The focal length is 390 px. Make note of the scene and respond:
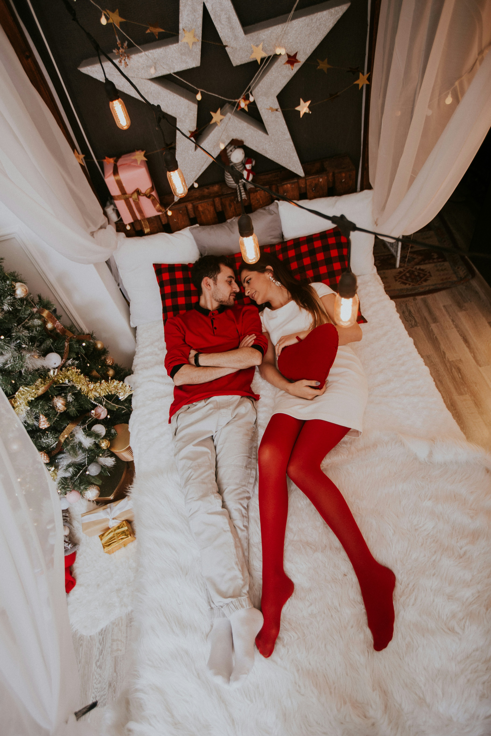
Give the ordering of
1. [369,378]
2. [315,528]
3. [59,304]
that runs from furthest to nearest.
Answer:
[59,304]
[369,378]
[315,528]

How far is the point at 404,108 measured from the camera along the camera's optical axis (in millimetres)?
1704

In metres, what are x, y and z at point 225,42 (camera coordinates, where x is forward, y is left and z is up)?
(1.97, 0.10, 1.65)

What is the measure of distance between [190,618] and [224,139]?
2350 mm

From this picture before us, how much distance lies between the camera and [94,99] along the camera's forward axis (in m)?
2.13

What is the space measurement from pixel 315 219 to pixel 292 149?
43 cm

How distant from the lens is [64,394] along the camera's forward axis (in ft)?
6.33

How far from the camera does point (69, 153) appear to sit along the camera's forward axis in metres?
2.00

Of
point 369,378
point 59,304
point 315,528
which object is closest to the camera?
point 315,528

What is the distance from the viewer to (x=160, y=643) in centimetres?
131

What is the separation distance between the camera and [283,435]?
1.60 m

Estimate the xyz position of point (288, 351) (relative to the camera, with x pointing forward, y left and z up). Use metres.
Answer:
(1.79, -0.20, 0.07)

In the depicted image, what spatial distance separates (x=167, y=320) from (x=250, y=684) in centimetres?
166

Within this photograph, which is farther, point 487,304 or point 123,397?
point 487,304

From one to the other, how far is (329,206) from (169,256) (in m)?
0.97

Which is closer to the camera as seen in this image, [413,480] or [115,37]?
[413,480]

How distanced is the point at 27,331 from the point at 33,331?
4cm

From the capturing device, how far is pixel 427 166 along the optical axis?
1.60 m

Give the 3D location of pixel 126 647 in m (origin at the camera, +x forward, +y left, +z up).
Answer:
(1.69, 0.52, -1.22)

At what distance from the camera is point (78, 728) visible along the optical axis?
106cm

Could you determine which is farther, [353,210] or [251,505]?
[353,210]

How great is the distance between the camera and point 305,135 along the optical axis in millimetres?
2314

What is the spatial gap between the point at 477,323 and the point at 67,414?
2476 millimetres
